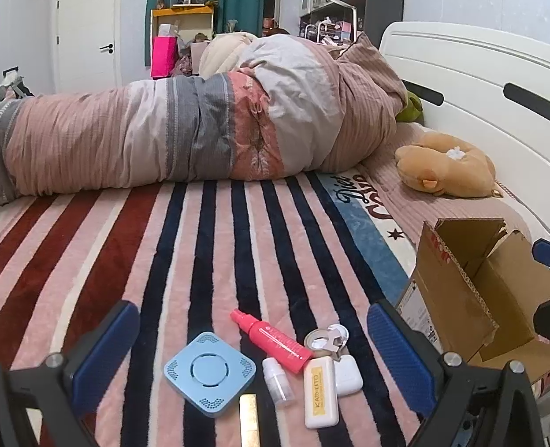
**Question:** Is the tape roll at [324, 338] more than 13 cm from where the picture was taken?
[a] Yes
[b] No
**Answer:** a

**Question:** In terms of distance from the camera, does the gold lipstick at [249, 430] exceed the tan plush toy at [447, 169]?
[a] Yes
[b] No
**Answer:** b

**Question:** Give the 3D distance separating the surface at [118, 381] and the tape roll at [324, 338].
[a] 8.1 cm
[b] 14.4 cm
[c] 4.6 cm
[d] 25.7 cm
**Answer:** d

